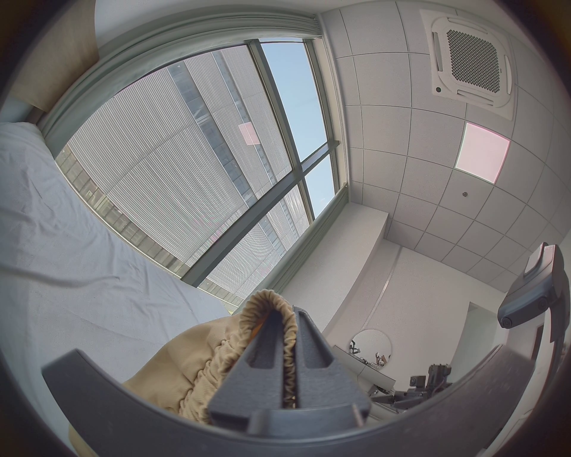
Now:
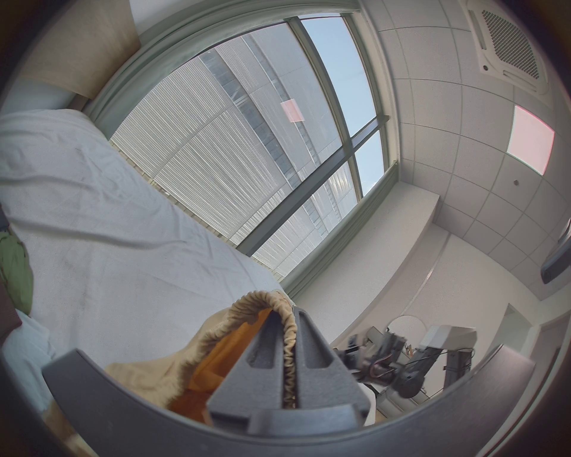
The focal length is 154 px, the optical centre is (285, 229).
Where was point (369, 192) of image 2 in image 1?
[322, 213]
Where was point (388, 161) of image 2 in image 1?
[338, 184]
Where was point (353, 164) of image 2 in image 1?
[303, 187]
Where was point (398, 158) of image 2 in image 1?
[348, 180]
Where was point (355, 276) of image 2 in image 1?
[310, 298]
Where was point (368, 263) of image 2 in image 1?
[322, 283]
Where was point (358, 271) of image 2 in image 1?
[313, 292]
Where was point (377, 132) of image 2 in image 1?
[328, 156]
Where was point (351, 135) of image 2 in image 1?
[301, 160]
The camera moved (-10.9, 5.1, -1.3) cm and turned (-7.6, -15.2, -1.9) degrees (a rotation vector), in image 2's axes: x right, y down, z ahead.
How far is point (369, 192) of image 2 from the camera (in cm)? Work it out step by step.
Same point in image 1: (322, 213)
Lens distortion: too large to triangulate
Depth ~ 203.8 cm
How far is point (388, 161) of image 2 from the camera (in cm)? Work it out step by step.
Same point in image 1: (338, 184)
Lens distortion: too large to triangulate
Depth ~ 220.4 cm
